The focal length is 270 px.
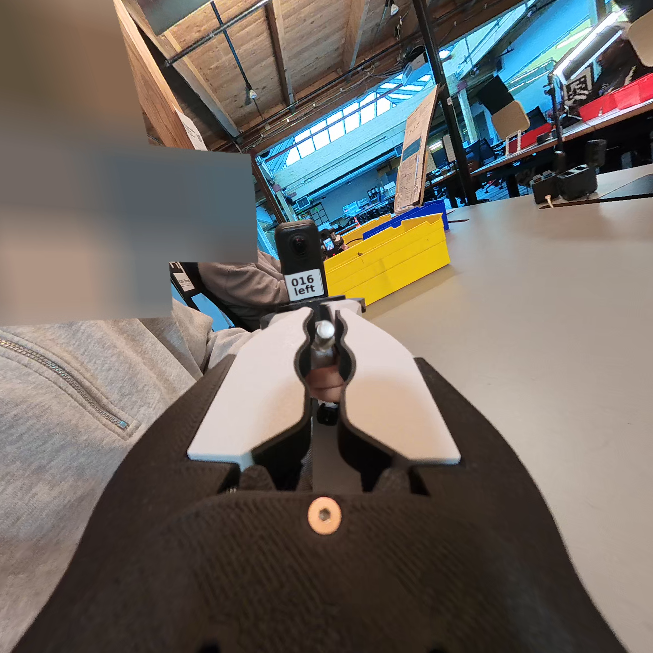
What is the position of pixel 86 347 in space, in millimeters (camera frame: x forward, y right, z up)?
(228, -200, -17)

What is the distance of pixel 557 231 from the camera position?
470 millimetres

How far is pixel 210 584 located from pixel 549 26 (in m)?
8.41

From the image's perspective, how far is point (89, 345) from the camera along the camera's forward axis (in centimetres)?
23.0

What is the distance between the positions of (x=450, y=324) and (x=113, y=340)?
0.38 metres

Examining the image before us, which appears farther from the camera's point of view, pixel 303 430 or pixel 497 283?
pixel 497 283

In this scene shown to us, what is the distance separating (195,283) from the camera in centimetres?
102.7

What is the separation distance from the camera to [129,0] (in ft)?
6.85

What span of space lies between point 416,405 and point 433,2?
24.032 feet

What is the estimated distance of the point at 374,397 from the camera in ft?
0.26

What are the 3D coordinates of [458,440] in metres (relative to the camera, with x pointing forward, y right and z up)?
(0.069, 0.033, -0.029)

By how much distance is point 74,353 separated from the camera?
22.0 cm

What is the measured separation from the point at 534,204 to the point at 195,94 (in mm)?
4868

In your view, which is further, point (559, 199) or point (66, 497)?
point (559, 199)

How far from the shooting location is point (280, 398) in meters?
0.08

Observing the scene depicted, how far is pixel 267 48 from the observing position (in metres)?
3.87

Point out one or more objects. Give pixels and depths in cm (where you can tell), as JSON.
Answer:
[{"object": "bolt", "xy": [324, 334], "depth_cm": 13.5}, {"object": "blue bin", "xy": [424, 212]}]

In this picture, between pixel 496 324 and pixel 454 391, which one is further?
pixel 496 324
